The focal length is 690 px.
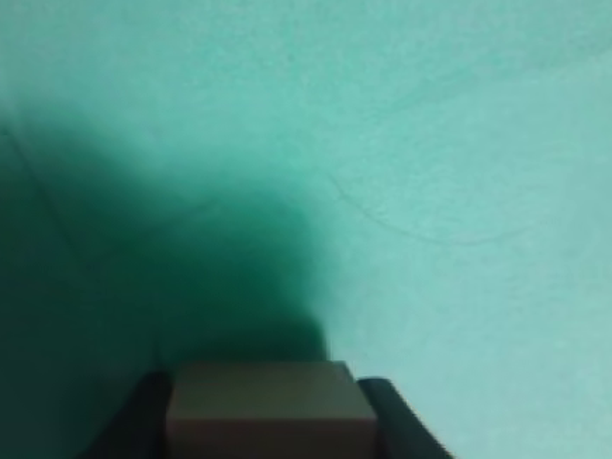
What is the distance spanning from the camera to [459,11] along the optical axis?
0.427 feet

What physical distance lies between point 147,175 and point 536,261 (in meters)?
0.08

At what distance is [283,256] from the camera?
0.13 meters

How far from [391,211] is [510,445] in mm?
56

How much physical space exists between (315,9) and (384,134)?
0.03 metres

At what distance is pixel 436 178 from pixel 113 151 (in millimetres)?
60

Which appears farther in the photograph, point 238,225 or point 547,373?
point 547,373

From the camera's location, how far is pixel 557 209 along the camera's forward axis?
141 mm

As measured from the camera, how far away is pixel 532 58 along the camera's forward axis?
13.5 centimetres

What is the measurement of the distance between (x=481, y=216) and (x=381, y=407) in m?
0.05

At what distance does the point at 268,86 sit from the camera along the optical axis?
123 mm

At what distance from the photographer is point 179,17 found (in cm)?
11.7

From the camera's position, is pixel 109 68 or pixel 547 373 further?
pixel 547 373

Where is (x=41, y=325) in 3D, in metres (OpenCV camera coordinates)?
(-0.046, 0.017, 0.118)

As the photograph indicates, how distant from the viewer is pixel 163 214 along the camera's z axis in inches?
4.75

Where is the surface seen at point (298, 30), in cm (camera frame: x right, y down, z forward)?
(-0.1, -3.5, 12.3)

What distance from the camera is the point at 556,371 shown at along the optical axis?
0.15 meters

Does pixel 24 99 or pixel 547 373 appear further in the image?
pixel 547 373

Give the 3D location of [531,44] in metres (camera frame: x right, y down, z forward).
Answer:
(0.043, -0.035, 0.135)

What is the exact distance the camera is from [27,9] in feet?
0.36

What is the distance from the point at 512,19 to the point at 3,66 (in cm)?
9.2
